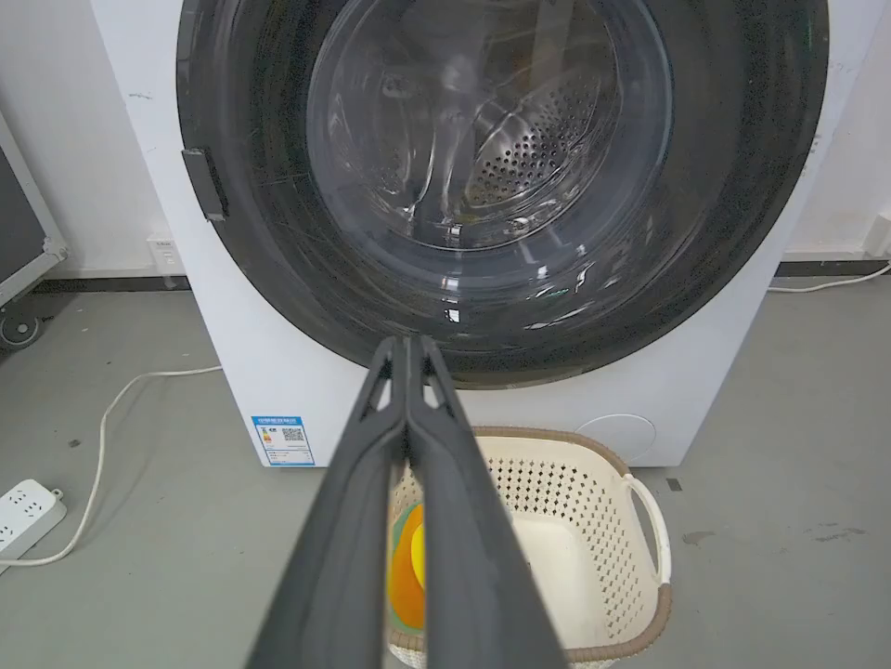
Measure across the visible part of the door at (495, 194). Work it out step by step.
Physical size ≈ 47.3 cm
Edges: (217, 194), (791, 194)
Size in pixels = 791 - 217 = 574 px
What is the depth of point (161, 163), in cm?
40.5
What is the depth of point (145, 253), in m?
1.107
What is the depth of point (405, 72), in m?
0.382
